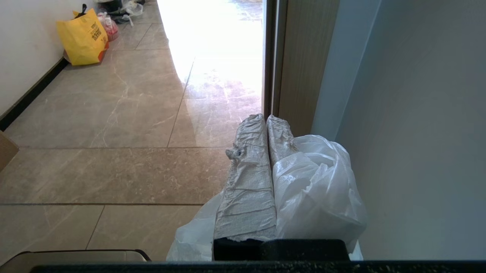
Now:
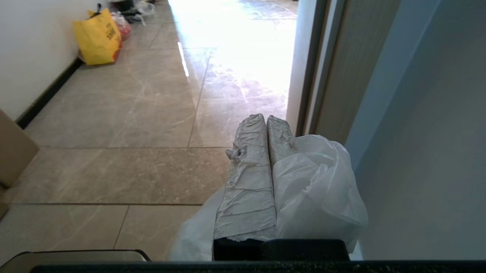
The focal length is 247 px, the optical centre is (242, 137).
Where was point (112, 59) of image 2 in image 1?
[98, 59]
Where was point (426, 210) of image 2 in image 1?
[373, 209]
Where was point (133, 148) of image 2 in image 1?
[113, 148]
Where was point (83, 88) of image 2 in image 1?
[67, 88]
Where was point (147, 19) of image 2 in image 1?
[136, 19]
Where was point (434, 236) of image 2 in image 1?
[380, 234]
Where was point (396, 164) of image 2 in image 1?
[353, 164]
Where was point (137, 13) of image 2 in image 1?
[125, 13]
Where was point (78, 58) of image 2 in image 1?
[64, 59]
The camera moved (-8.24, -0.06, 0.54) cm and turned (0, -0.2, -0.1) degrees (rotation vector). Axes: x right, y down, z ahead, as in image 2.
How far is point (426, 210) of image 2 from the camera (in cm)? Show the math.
In image 1: (373, 209)
Lens distortion: small
Corrected for the turn = (373, 209) rotated by (0, 0.2, 0.1) degrees = (374, 209)
Shift in x = 374 − 426 = -52 px
Pixels from centre = 374 − 242 = 132 px
Depth = (focal length × move right − pixels from centre × move ahead) / shift = (247 × (-8.24) − 132 × 0.54) / (-52) = (-2035.28 − 71.28) / (-52) = -2106.56 / (-52) = 40.5 cm
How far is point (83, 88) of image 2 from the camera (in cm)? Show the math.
In image 1: (67, 88)
Lens distortion: small
Corrected for the turn = (67, 88) rotated by (0, 0.2, 0.1) degrees = (68, 88)
Shift in x = 68 − 83 = -15 px
Pixels from centre = 68 − 242 = -174 px
Depth = (focal length × move right − pixels from centre × move ahead) / shift = (247 × (-8.24) − (-174) × 0.54) / (-15) = (-2035.28 − (-93.96)) / (-15) = -1941.32 / (-15) = 129.4 cm
